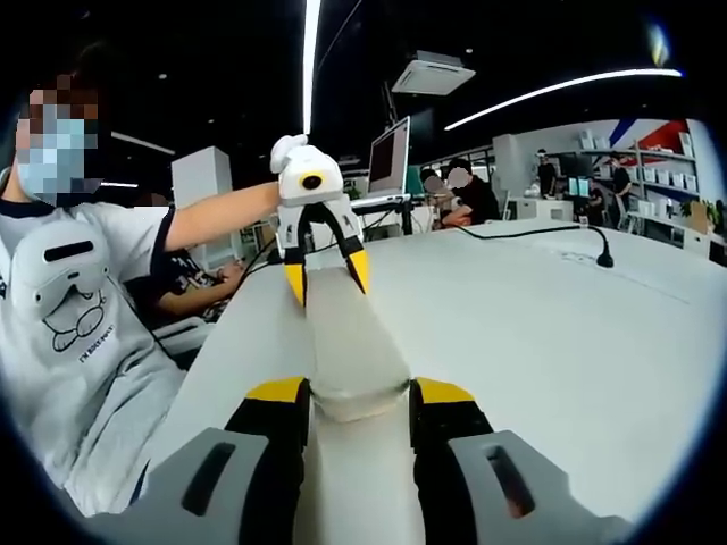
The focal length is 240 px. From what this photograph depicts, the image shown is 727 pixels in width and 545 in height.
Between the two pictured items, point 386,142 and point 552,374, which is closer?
point 552,374

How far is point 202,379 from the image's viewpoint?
15.8cm

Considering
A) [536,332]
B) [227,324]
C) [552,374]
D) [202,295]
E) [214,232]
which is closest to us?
[552,374]

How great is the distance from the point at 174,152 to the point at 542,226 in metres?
5.720

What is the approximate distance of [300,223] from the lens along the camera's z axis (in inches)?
11.40

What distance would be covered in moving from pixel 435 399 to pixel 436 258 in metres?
0.372

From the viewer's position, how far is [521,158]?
4.145 m

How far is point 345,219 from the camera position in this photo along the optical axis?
0.297 meters

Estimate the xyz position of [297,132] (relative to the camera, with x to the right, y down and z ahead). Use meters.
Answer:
(-1.391, -3.067, 4.487)

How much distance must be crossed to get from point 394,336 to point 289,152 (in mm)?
235

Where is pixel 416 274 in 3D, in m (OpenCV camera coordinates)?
(0.086, 0.004, 0.361)

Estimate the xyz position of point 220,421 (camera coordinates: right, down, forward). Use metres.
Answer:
(-0.093, 0.100, 0.116)

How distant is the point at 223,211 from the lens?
351 millimetres

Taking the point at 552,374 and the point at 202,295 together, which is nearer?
the point at 552,374

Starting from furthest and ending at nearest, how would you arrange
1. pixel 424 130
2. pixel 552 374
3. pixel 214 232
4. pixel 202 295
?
pixel 424 130, pixel 202 295, pixel 214 232, pixel 552 374

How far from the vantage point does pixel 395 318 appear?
0.780ft

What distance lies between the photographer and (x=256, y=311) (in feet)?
0.968

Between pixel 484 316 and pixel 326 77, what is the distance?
378.7 cm

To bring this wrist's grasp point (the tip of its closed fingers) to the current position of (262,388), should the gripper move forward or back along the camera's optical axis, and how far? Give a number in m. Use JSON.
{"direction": "back", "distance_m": 0.038}

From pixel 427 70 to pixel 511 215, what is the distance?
2385 mm

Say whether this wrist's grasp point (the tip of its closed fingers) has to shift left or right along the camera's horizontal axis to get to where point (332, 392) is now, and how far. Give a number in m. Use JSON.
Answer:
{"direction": "left", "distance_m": 0.025}

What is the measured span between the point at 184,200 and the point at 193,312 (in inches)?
182.07

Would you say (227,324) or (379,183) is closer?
(227,324)

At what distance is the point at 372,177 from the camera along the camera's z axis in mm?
913

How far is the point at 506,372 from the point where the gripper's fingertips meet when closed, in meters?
0.090

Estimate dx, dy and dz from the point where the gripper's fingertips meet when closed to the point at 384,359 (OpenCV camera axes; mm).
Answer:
(3, -5, 3)

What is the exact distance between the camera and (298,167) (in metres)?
0.241
